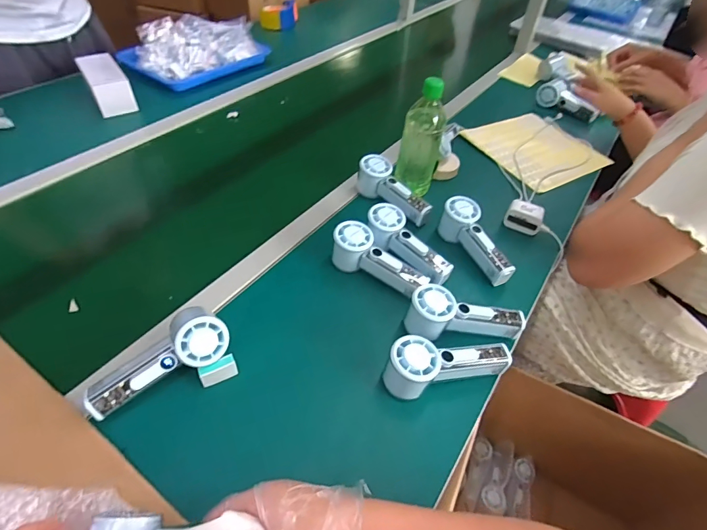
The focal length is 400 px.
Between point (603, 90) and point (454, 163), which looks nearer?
point (454, 163)

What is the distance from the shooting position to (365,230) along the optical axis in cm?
58.1

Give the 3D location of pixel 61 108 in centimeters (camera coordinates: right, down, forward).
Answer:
(-62.2, -33.3, 85.5)

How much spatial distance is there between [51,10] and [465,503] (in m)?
1.522

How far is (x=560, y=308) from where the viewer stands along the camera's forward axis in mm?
779

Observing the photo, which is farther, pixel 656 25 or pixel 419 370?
pixel 656 25

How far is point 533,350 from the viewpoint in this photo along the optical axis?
870 mm

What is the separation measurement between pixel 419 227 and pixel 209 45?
76.3 centimetres

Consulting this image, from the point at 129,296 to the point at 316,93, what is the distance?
0.767 metres

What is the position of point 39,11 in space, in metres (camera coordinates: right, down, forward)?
(-0.707, -0.572, 0.903)

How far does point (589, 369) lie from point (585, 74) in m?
0.646

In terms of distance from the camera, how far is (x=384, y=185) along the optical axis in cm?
69.3

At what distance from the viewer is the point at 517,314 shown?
0.528 meters

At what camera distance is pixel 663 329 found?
69.1 centimetres

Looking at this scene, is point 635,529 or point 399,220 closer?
point 399,220

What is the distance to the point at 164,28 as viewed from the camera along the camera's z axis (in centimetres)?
97.6

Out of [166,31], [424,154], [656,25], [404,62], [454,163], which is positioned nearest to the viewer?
[424,154]

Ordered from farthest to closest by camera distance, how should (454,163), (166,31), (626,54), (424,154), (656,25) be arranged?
(656,25)
(626,54)
(166,31)
(454,163)
(424,154)

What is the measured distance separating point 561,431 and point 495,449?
7.12 inches

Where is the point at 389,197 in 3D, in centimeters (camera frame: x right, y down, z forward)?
(6.2, -11.8, 69.7)

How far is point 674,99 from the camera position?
1.006 meters

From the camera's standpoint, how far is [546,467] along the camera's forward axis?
3.456 feet

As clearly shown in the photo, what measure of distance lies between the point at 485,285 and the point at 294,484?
1.373ft
